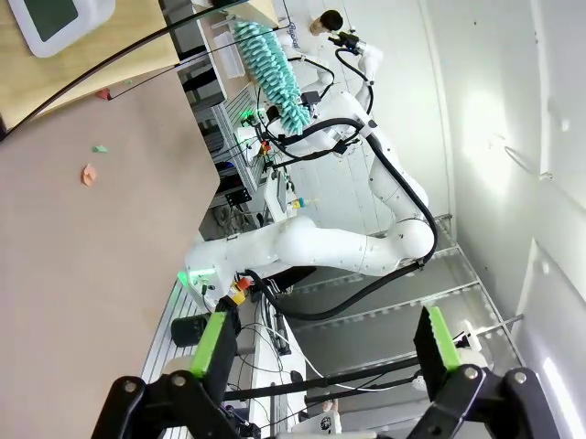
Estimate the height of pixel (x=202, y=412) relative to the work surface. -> Around 0.305 m.
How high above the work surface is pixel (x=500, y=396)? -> Around 0.391 m.
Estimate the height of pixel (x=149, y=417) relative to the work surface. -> Around 0.284 m.
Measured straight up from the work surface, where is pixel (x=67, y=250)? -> Around 0.000 m.
